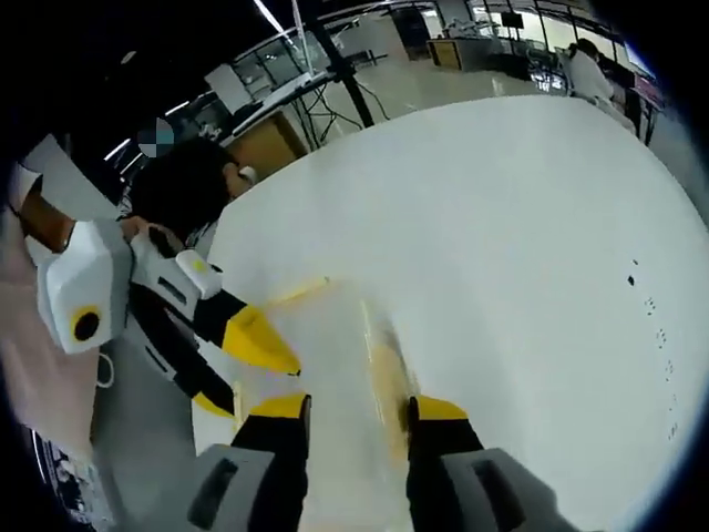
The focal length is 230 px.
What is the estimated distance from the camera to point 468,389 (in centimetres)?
15.6

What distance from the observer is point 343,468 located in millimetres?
155

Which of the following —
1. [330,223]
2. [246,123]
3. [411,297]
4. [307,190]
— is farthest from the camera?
[246,123]

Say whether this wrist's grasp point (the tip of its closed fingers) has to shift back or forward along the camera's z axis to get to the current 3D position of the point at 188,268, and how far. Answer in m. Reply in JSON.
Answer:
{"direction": "back", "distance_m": 0.029}

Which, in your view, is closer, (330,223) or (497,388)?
(497,388)

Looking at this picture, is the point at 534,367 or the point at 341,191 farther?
the point at 341,191

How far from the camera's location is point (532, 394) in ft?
0.430

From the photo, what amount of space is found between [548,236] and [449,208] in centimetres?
12.3

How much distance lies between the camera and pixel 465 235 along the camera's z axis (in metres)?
0.222

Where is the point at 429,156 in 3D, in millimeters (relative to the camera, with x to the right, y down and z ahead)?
(112, -194, 307)

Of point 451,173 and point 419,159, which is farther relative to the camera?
point 419,159

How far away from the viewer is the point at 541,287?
167 millimetres

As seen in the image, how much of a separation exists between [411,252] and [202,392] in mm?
228

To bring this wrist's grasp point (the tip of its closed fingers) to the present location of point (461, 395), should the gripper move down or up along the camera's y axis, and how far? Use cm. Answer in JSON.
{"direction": "down", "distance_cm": 3.3}

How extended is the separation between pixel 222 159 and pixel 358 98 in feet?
2.293

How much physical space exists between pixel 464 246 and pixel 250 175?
1.017 metres

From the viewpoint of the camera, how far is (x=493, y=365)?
0.514 feet

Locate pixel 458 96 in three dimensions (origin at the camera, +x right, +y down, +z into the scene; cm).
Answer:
(111.1, -202.7, 174.4)

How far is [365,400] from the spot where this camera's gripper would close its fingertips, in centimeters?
7.0

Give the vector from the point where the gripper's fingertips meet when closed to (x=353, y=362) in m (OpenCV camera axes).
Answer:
(-0.013, 0.016, 0.074)

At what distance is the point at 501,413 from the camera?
0.135m

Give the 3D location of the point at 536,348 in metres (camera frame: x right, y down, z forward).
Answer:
(0.152, 0.055, 0.147)

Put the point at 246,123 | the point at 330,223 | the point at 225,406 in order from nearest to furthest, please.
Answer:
1. the point at 225,406
2. the point at 330,223
3. the point at 246,123

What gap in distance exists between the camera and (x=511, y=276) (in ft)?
0.603

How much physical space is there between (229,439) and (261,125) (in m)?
1.723

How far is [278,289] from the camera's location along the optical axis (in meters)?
0.276

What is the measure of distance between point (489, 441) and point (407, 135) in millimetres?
459
